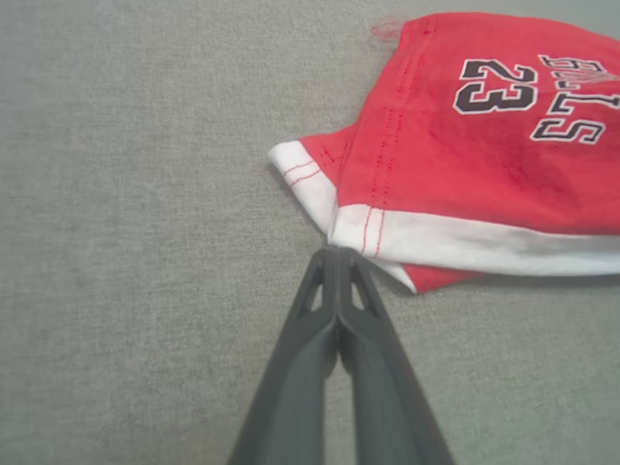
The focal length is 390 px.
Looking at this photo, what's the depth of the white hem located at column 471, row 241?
15.1 cm.

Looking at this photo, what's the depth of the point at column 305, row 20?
22.8 cm.

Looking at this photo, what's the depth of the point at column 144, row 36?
19.4 cm.

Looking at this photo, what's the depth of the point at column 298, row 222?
15.7 cm.

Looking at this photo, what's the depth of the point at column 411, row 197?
15.3 cm.

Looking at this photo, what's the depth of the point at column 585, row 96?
14.5 cm.

